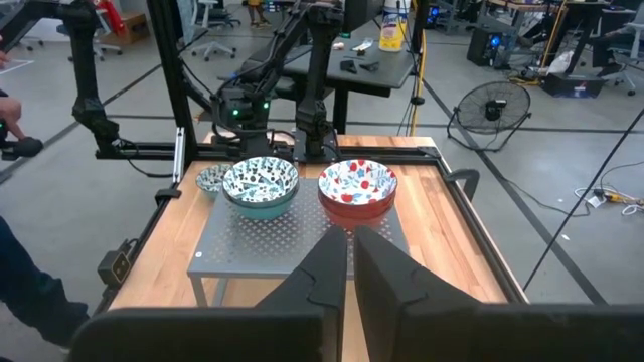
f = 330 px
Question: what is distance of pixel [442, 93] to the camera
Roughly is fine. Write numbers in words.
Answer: three hundred eighty-three centimetres

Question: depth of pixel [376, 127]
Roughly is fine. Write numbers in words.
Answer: two hundred ninety-eight centimetres

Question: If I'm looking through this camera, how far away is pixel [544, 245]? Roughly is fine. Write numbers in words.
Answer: one hundred ninety-one centimetres

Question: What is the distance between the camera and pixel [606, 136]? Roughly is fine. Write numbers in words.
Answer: three hundred six centimetres

